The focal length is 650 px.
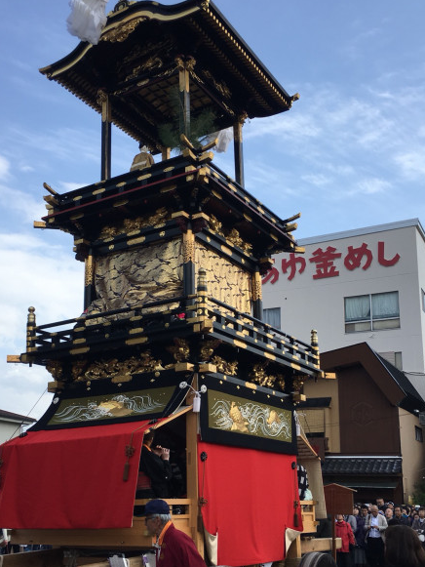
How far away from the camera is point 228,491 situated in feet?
30.7

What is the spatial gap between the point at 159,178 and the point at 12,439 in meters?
4.98

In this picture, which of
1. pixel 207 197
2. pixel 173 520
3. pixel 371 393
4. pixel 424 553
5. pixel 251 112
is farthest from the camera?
pixel 371 393

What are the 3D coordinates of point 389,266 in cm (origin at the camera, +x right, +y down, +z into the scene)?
(917, -84, 3432)

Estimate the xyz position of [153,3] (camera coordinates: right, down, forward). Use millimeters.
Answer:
(-1075, -5055, 12149)

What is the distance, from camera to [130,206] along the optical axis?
39.4ft

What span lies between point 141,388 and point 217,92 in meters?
6.95

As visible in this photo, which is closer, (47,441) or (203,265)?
(47,441)

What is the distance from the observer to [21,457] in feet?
30.5

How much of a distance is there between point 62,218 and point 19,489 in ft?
17.5

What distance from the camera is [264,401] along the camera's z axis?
1116cm

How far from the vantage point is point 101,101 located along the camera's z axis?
13.8 meters

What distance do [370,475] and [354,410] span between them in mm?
2893

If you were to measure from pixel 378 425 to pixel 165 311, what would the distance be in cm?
1970

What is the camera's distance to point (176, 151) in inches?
565

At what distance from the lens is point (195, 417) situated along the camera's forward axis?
9.17 m

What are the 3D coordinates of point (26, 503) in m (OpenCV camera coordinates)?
(-2.61, 3.08, 8.94)

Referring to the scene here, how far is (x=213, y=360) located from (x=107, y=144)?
563cm

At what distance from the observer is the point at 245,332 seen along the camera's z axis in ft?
35.5

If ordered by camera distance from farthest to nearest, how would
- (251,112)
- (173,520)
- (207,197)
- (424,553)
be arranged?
(251,112)
(207,197)
(173,520)
(424,553)

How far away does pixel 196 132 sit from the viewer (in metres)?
13.5

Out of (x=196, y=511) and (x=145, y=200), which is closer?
(x=196, y=511)
